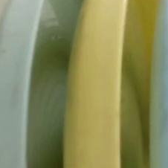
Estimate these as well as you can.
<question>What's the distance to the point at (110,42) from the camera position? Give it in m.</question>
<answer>0.119 meters</answer>
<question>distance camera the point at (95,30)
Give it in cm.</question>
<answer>12.3 centimeters</answer>
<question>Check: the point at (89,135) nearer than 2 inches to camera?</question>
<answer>no</answer>
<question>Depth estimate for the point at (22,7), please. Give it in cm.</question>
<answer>12.4 centimeters</answer>
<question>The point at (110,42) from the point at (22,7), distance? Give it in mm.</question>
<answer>26 millimeters</answer>
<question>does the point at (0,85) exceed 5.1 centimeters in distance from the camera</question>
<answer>yes</answer>
